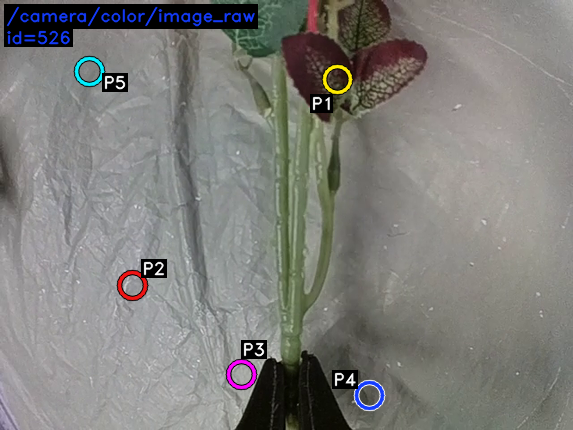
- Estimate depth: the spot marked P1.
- around 6.6 centimetres
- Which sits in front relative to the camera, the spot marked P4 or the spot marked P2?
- the spot marked P4
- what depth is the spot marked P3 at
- around 10.9 centimetres
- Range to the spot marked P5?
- around 11.1 centimetres
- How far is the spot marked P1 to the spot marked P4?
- around 10.3 centimetres
